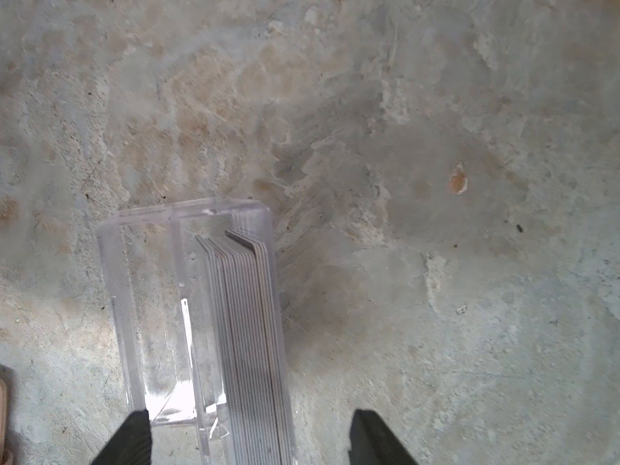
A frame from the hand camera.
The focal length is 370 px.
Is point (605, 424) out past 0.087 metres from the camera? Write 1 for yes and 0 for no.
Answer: 1
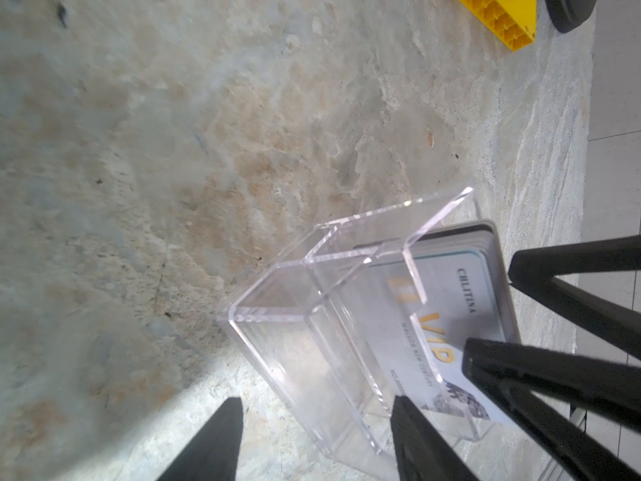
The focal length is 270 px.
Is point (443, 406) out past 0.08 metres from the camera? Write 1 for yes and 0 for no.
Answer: 1
